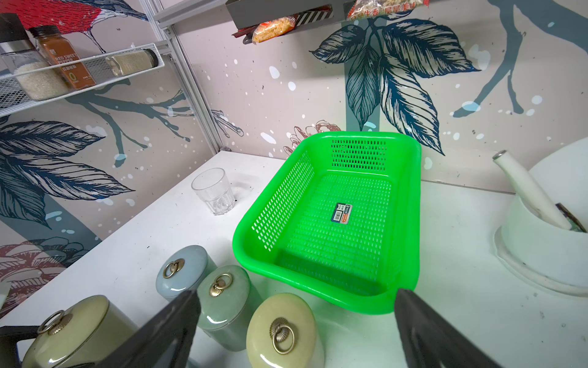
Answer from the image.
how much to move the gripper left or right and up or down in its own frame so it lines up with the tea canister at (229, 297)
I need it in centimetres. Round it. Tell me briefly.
The gripper should go 8 cm left and 15 cm down.
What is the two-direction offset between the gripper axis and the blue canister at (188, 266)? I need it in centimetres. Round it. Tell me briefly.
Shift 16 cm left and 16 cm down.
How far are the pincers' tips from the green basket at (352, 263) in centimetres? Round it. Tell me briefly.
About 29 cm straight-line.
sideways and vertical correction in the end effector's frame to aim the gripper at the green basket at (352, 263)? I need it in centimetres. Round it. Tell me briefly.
You'd move 10 cm right and 19 cm down.
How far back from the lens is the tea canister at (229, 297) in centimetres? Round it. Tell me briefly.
About 26 cm.
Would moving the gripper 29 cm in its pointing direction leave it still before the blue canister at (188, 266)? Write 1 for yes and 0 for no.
0
